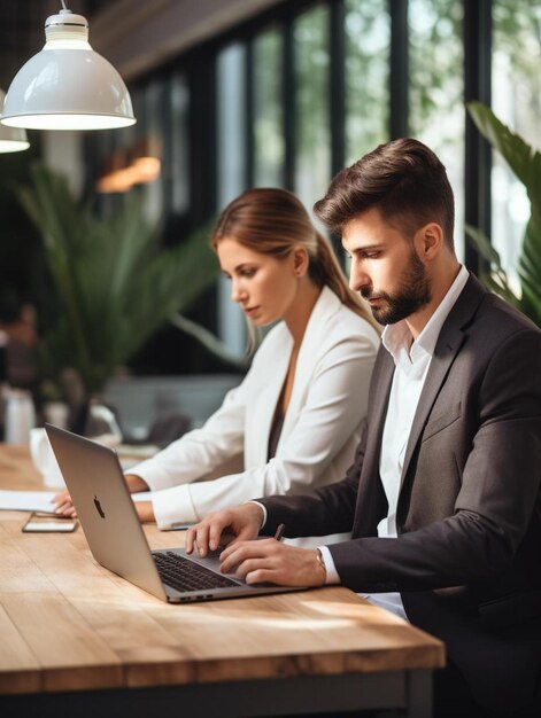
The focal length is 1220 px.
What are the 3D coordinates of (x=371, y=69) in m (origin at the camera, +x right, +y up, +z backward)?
(0.53, 1.53, -6.44)

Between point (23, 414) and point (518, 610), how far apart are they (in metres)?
2.76

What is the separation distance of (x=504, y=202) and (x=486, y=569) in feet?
10.8

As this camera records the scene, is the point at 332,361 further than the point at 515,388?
Yes

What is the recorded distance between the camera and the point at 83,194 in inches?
484

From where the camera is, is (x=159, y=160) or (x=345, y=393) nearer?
(x=345, y=393)

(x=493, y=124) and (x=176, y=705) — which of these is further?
(x=493, y=124)

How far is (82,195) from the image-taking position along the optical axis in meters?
12.2

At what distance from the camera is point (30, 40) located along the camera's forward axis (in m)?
12.6

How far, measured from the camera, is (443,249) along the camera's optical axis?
226 centimetres

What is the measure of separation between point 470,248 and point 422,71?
115 centimetres

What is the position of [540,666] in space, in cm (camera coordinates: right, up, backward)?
(46, -53, -208)

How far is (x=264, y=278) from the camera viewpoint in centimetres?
303

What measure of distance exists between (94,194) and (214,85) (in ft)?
10.6

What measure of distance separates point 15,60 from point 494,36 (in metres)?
8.45

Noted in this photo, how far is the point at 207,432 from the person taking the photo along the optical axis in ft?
11.0

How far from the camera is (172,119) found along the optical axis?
9.97m

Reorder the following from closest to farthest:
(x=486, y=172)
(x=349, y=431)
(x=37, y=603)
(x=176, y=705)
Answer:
1. (x=176, y=705)
2. (x=37, y=603)
3. (x=349, y=431)
4. (x=486, y=172)

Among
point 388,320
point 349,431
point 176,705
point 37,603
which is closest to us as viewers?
point 176,705

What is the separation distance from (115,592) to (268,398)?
4.26 ft

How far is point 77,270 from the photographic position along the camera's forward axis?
7250 mm

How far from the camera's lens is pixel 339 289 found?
313cm

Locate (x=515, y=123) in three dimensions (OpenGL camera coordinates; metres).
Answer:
(0.98, 0.94, -4.88)
